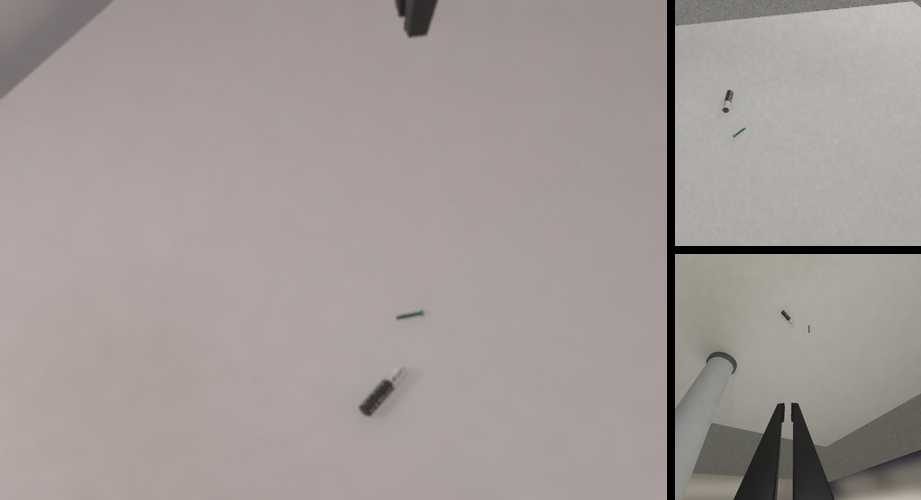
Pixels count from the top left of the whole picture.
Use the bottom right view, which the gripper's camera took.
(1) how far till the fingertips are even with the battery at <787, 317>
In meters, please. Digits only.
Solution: 0.298
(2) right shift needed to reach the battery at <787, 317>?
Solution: No
